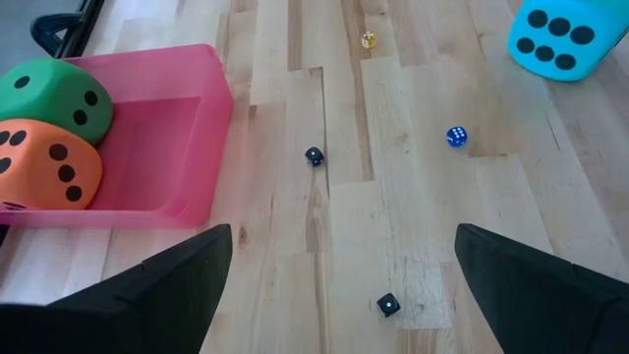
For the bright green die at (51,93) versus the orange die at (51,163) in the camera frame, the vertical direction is up.
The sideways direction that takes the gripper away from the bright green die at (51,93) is right.
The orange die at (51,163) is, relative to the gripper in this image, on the left.
